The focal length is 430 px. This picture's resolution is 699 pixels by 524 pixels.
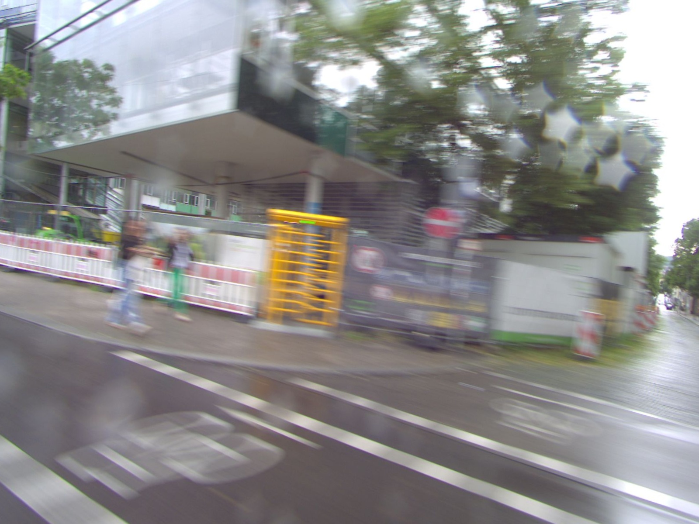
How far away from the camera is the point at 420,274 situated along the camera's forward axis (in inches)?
361

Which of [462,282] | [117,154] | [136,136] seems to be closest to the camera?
[462,282]

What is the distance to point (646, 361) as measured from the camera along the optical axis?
11.5 metres

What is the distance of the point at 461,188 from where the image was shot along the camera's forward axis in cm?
907

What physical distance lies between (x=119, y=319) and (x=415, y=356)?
5.09 meters

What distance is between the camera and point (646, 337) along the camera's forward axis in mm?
19220

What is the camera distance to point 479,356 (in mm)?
8667

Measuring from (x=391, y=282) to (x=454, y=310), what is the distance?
1.49 metres

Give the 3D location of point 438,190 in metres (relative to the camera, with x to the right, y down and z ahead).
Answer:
(2.37, -1.83, 11.36)

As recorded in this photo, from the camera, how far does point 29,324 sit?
6910 millimetres

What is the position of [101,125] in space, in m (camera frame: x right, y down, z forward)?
(-8.41, -4.47, 15.14)

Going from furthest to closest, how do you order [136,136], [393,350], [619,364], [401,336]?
[136,136]
[619,364]
[401,336]
[393,350]

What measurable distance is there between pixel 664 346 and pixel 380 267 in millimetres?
14118

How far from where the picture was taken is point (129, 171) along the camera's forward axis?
65.8 ft

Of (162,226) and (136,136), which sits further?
(136,136)

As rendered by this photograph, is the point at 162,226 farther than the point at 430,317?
Yes

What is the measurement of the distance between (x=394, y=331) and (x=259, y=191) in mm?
14564

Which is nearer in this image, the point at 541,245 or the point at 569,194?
the point at 569,194

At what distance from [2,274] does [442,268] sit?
12.1 meters

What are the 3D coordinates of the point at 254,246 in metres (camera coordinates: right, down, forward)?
(-2.01, -0.32, 9.34)

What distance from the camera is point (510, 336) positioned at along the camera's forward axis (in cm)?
957

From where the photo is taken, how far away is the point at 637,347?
14425mm

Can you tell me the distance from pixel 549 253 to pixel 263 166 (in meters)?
10.5
